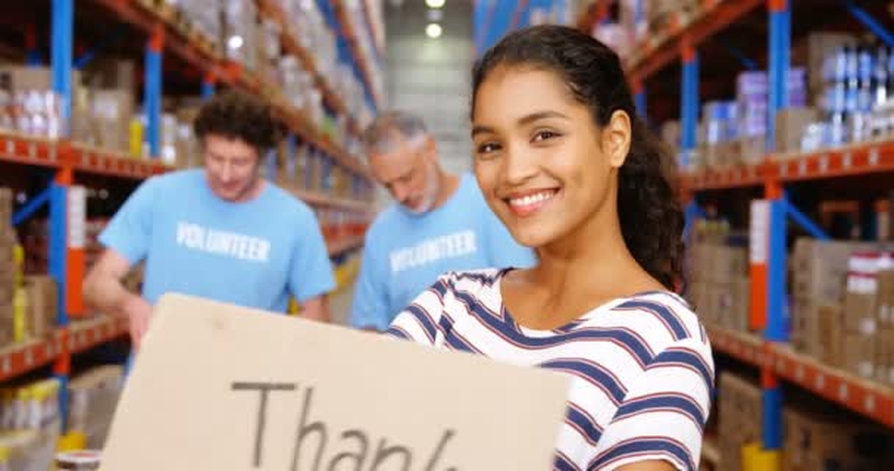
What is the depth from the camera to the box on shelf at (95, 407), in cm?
417.6
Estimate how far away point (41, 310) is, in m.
3.48
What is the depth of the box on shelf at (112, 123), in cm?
420.3
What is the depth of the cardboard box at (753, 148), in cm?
427.3
